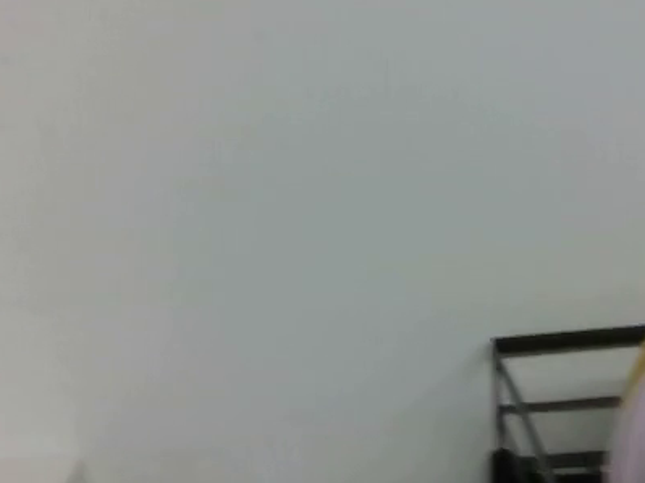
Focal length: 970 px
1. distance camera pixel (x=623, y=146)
65.0 cm
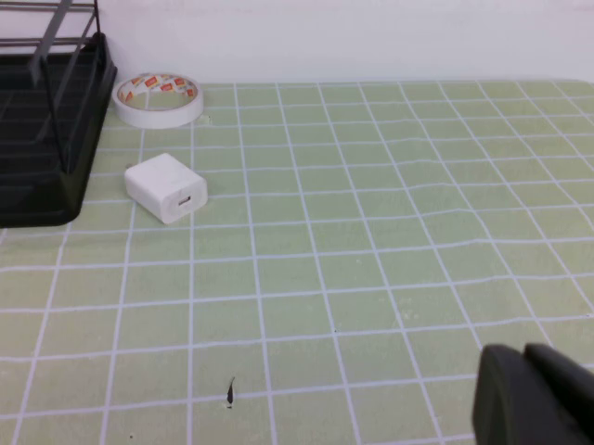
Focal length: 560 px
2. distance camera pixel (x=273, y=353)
38.5 cm
